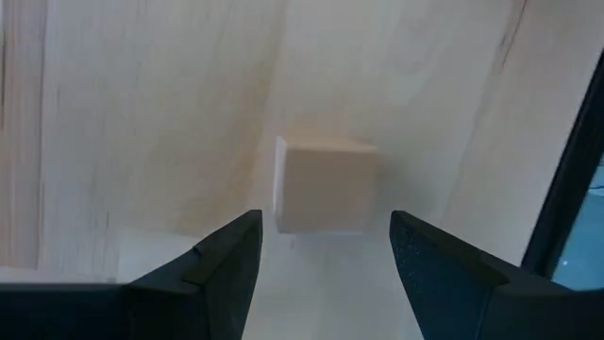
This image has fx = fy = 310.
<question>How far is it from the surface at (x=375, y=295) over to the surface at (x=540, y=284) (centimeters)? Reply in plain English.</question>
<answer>Approximately 9.2cm.</answer>
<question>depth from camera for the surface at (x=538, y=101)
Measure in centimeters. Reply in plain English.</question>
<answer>It's about 14.1cm away.</answer>
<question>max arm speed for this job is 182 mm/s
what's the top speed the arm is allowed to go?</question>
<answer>the arm's top speed is 182 mm/s.</answer>
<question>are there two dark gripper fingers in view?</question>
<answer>yes, two of them</answer>
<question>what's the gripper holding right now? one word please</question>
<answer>nothing</answer>
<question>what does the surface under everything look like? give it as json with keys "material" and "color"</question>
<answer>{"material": "wood-look", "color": "pale tan"}</answer>
